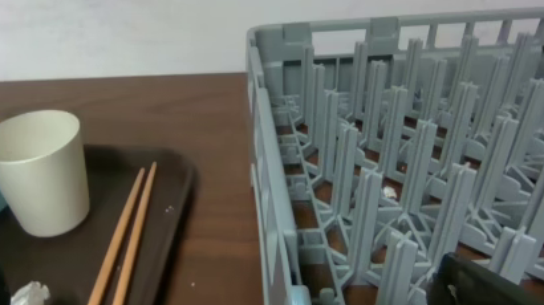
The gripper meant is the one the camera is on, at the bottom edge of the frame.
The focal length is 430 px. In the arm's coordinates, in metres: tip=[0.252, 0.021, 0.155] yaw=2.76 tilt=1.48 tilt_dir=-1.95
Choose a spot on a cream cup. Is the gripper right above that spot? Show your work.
Cream cup: pixel (39, 173)
Where the gripper would land: below the image
Offset right in the image ≈ -0.132 m
Offset up in the image ≈ 0.186 m
Image right, in the arm's axes = (cos(yaw), sin(yaw)) = (cos(2.76), sin(2.76)) = (-0.928, 0.372)
Image up, in the arm's axes = (-sin(yaw), cos(yaw)) = (-0.372, -0.928)
Move = offset right × image right + offset up × image up = -0.132 × (-0.928, 0.372) + 0.186 × (-0.372, -0.928) = (0.053, -0.222) m
Target = tip + move = (0.252, 0.021) + (0.053, -0.222) = (0.305, -0.201) m
Distance to move = √(0.053² + (-0.222)²) = 0.228 m
Lined up (within 0.02 m)? 0.228 ≥ 0.02, so no
